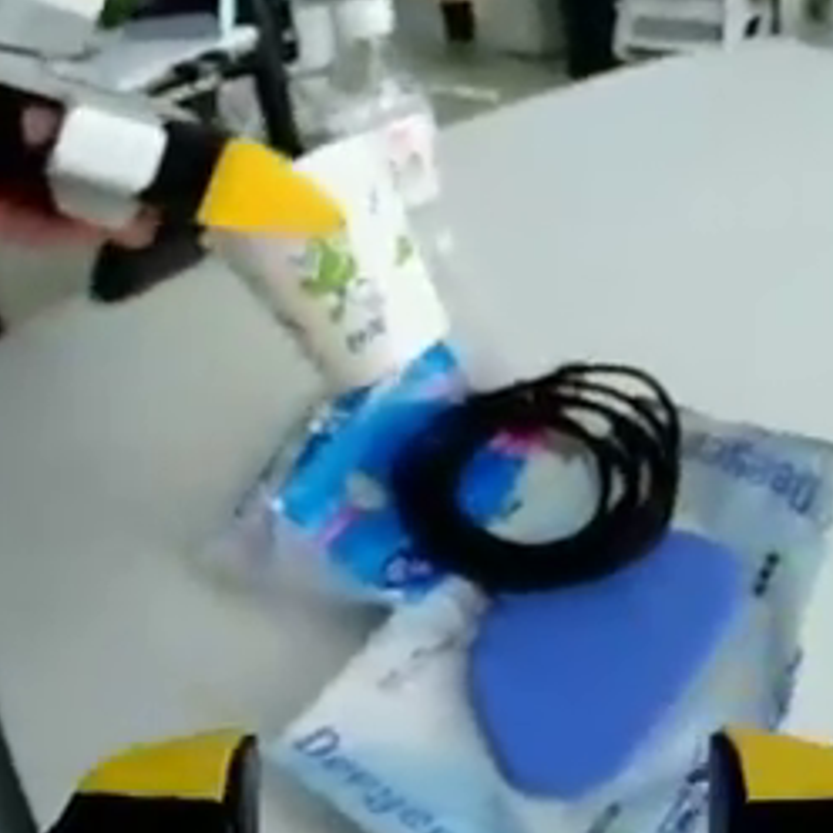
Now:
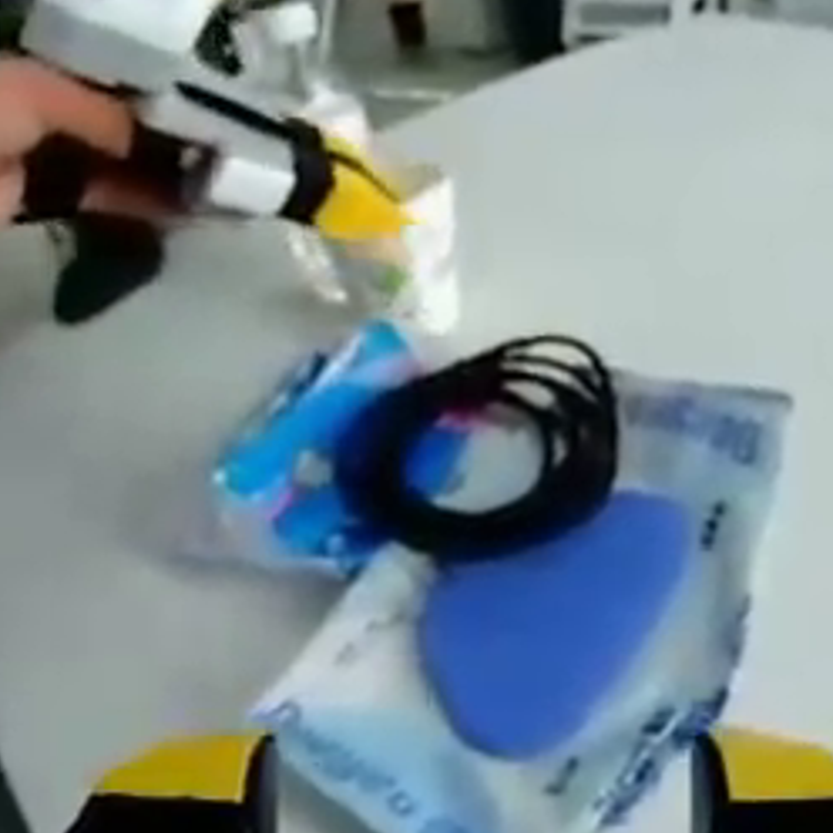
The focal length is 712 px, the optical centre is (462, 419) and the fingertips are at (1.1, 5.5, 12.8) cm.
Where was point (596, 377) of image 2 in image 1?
[660, 411]
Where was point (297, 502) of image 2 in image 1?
[354, 523]
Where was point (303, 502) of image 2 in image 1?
[361, 524]
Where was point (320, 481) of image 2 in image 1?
[378, 503]
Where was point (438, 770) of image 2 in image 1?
[479, 808]
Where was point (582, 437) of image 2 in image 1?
[641, 473]
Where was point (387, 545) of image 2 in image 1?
[439, 573]
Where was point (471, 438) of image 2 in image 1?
[527, 463]
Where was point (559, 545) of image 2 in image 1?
[610, 582]
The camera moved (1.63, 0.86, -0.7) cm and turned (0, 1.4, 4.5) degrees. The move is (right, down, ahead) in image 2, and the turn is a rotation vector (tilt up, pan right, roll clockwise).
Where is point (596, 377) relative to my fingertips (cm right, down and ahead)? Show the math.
Same point in image 1: (660, 411)
Lens distortion: too large to triangulate
Depth ≈ 28.6 cm
Right of the camera = (x − centre x) × depth ÷ focal length = (596 − 462) × 28.6 ÷ 712 = 5.4 cm
Down from the camera = (y − centre y) × depth ÷ focal length = (377 − 419) × 28.6 ÷ 712 = -1.7 cm
From the fingertips = (right, down, depth) − fingertips = (5.4, -1.7, 28.6) − (1.1, 5.5, 12.8) = (4.3, -7.2, 15.8) cm
Between the fingers? no
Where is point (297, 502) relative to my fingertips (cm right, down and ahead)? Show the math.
Same point in image 1: (354, 523)
Lens distortion: too large to triangulate
Depth ≈ 26.6 cm
Right of the camera ≈ -6.3 cm
Down from the camera ≈ 3.2 cm
From the fingertips = (right, down, depth) − fingertips = (-6.3, 3.2, 26.6) − (1.1, 5.5, 12.8) = (-7.4, -2.3, 13.8) cm
Between the fingers? no
